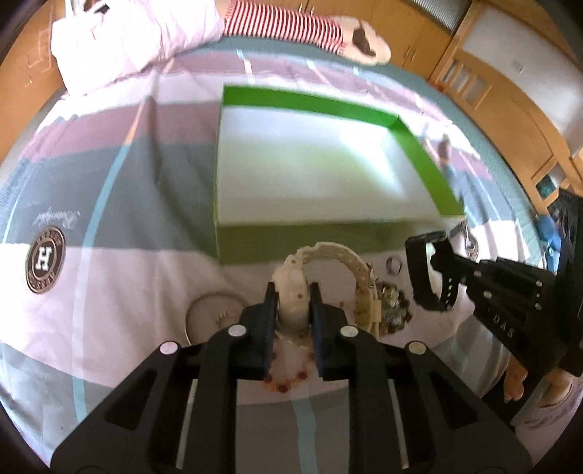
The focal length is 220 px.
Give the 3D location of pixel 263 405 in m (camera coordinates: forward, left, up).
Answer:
(0.136, 0.022, -0.136)

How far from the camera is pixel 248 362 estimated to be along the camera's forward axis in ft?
0.21

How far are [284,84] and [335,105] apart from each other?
0.21 meters

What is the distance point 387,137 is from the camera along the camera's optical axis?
30.9 cm

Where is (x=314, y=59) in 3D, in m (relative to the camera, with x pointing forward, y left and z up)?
(0.558, -0.073, 0.548)

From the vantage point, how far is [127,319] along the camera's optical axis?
0.14 meters

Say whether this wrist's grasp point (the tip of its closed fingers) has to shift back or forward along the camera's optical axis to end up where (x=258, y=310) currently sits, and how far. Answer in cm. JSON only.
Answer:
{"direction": "back", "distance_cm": 3.8}

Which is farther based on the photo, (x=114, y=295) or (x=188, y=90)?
(x=188, y=90)

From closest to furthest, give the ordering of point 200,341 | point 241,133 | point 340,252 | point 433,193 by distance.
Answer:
point 340,252
point 200,341
point 433,193
point 241,133

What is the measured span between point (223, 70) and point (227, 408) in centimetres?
55.3

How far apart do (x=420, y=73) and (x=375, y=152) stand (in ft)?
4.82

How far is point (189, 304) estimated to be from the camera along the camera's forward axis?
0.16 metres

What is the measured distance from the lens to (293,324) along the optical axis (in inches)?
3.92

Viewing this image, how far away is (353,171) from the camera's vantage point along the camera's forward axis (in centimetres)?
29.5

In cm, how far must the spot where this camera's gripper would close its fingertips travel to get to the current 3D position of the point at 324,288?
7.8

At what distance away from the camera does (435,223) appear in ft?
0.62

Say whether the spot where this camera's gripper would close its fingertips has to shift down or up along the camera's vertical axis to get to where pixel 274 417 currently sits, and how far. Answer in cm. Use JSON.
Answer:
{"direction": "down", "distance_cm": 11.1}

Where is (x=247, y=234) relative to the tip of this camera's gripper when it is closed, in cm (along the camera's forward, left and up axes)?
(1.1, 2.8, 3.3)

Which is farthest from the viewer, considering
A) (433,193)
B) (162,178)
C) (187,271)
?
(433,193)

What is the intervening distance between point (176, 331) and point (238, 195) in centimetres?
14.6

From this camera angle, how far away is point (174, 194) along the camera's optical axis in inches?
8.30

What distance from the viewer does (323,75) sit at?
49.0 cm

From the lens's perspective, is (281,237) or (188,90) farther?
(188,90)

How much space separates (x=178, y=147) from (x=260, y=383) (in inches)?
10.76

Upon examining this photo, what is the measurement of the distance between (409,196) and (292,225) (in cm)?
22.0

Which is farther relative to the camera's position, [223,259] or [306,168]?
[306,168]

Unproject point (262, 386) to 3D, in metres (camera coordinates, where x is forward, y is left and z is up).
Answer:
(0.144, 0.022, -0.121)
